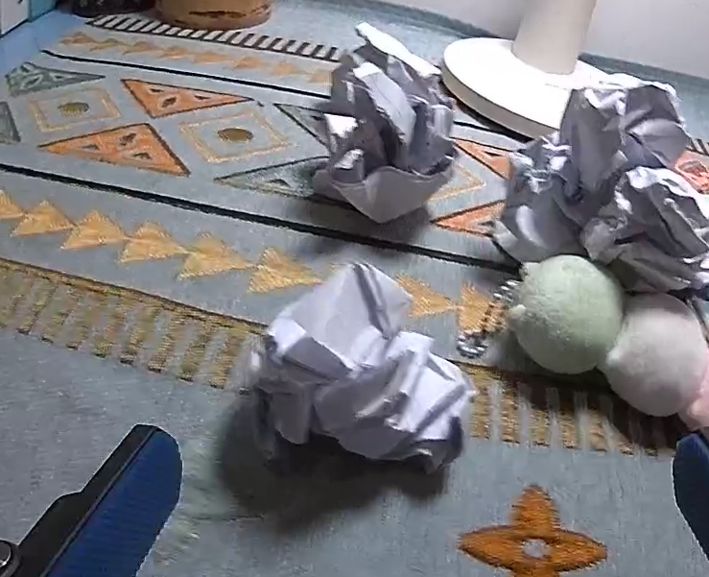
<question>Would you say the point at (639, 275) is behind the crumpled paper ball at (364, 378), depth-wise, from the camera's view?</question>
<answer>yes</answer>
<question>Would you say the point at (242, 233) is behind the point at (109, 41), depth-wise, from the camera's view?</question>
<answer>no</answer>
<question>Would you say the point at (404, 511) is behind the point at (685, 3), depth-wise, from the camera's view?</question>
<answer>no</answer>
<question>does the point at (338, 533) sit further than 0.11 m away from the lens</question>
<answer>yes</answer>
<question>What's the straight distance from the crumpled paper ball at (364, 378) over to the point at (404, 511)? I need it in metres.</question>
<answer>0.048</answer>
